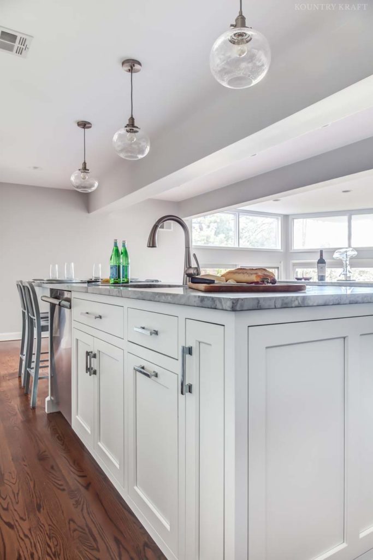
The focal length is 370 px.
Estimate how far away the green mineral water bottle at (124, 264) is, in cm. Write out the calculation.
Opposite edges: (125, 241), (125, 283)
Physical size ≈ 28.6 cm
Apparent size = 283 - 241 = 42 px
Depth = focal length × physical size / apparent size = 370 × 28.6 / 42 = 252.0 cm
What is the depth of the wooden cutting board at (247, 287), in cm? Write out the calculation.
Opposite edges: (188, 287), (306, 287)
Physical size ≈ 39.6 cm
Apparent size = 306 - 188 = 118 px
Depth = focal length × physical size / apparent size = 370 × 39.6 / 118 = 124.2 cm
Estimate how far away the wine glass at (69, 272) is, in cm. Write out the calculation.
Opposite edges: (69, 263), (69, 280)
Physical size ≈ 19.1 cm
Apparent size = 280 - 263 = 17 px
Depth = focal length × physical size / apparent size = 370 × 19.1 / 17 = 415.7 cm
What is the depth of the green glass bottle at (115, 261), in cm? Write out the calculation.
Opposite edges: (114, 240), (115, 283)
Physical size ≈ 28.9 cm
Apparent size = √((115 - 114)² + (283 - 240)²) = 43 px
Depth = focal length × physical size / apparent size = 370 × 28.9 / 43 = 248.7 cm
